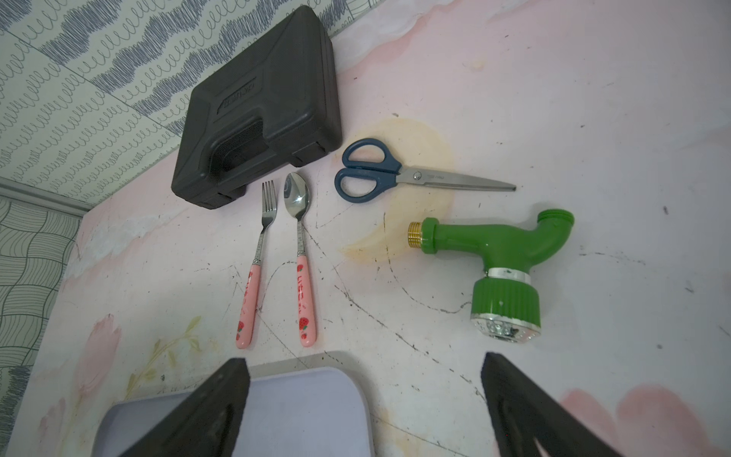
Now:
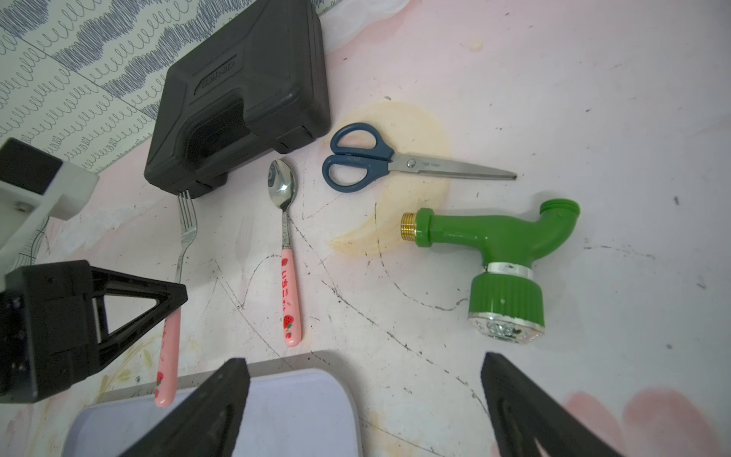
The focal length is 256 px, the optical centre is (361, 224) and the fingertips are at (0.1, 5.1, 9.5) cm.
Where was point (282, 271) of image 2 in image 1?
[297, 276]
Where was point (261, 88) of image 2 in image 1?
[279, 108]
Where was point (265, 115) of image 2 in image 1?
[283, 133]
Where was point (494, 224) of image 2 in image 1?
[495, 232]
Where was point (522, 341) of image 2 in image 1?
[520, 340]
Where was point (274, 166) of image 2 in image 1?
[290, 178]
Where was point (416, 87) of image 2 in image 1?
[422, 104]
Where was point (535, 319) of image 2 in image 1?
[531, 320]
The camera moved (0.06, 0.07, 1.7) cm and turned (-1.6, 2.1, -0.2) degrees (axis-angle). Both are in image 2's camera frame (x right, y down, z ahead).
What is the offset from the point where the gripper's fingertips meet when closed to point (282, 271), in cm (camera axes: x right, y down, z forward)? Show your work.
Match in image 1: (297, 276)
Lens distortion: small
With the camera's turn undone = (297, 276) rotated by (1.6, -2.1, 0.2) degrees = (287, 269)
Shift in x = 287 − 282 = 5 px, too small to triangulate
Depth by eye ≈ 23.8 cm
Right of the camera ≈ -7.4 cm
Down from the camera ≈ 4.0 cm
From the fingertips = (right, down, depth) − fingertips = (-7.4, 4.0, 23.8) − (0.1, 5.1, 9.5) = (-7.5, -1.1, 14.3) cm
Would closing now pinch that exact spot? no
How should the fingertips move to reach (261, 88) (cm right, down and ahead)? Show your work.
Match in image 1: (279, 108)
Lens distortion: small
With the camera's turn undone = (279, 108) rotated by (1.6, -2.1, 0.2) degrees = (268, 97)
Shift in y = 97 − 88 = 9 px, too small to triangulate
Depth by eye ≈ 25.1 cm
Right of the camera ≈ -9.9 cm
Down from the camera ≈ -12.5 cm
From the fingertips = (right, down, depth) − fingertips = (-9.9, -12.5, 25.1) − (0.1, 5.1, 9.5) = (-10.0, -17.6, 15.6) cm
Would closing now pinch that exact spot? no
